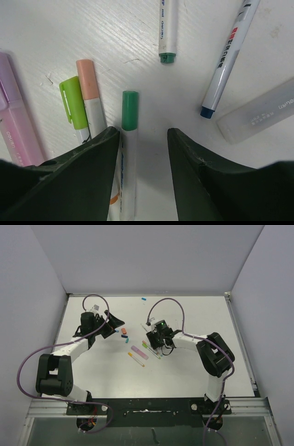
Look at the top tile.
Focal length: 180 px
In the left-right direction, the lime-capped pen at x=74, y=108 is displaced from the claw by 0.053 metres to the left.
In the left-right direction, the green cap at x=129, y=111 is displaced from the claw by 0.010 metres to the left.
In the left-right direction, the lilac highlighter at x=13, y=125 is displaced from the claw by 0.101 metres to the left.
In the left-right direction, the white pen at x=126, y=175 is displaced from the claw by 0.014 metres to the left.
In the left-right direction, the salmon-capped pen at x=87, y=78 is displaced from the claw by 0.042 metres to the left.
